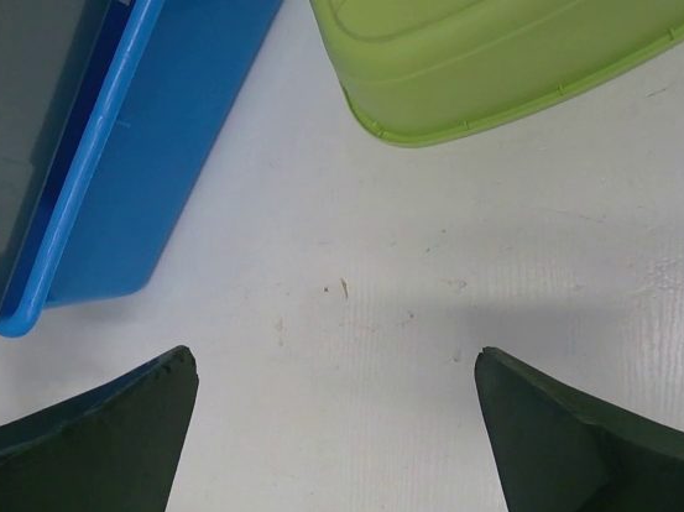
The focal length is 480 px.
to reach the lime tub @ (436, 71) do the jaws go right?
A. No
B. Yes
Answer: B. Yes
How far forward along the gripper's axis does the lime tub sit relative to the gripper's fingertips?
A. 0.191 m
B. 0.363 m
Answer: A. 0.191 m
